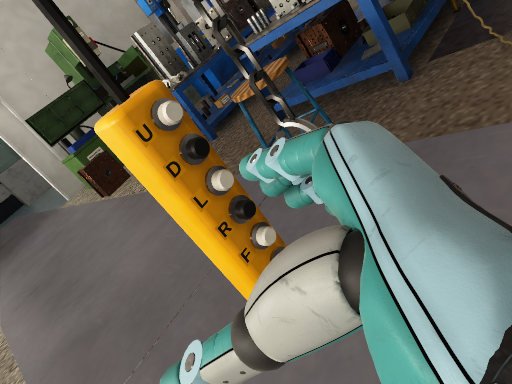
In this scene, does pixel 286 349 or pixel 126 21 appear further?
pixel 126 21

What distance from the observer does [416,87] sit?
1.775 meters

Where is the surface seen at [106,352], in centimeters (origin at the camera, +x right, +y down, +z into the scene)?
(-64.1, 68.8, 163.5)

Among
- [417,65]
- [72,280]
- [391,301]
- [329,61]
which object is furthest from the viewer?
[72,280]

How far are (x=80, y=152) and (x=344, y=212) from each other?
5.718 m

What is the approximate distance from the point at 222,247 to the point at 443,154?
3.786ft

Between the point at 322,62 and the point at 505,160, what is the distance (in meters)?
1.440

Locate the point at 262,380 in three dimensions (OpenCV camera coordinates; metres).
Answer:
(0.017, 0.498, 1.007)

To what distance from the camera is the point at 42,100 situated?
248.54 inches

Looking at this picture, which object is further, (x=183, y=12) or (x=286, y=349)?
(x=183, y=12)

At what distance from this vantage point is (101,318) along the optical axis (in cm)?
193.7

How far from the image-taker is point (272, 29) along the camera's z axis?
2.126 metres

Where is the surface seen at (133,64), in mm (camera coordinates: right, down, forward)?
(-1824, -1898, 5677)

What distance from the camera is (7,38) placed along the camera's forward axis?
6070 millimetres

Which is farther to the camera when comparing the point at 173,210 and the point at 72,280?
the point at 72,280

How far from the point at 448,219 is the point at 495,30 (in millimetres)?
2071

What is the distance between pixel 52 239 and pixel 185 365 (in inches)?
198.10

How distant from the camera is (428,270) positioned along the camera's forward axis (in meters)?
0.076

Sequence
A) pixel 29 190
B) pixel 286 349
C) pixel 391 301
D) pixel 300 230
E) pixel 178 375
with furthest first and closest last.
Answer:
pixel 29 190
pixel 300 230
pixel 178 375
pixel 286 349
pixel 391 301

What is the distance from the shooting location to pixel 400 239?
85 millimetres

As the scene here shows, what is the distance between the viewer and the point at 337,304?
3.78 inches

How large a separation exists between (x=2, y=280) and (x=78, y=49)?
5.197 metres

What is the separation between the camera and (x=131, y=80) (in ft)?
17.997
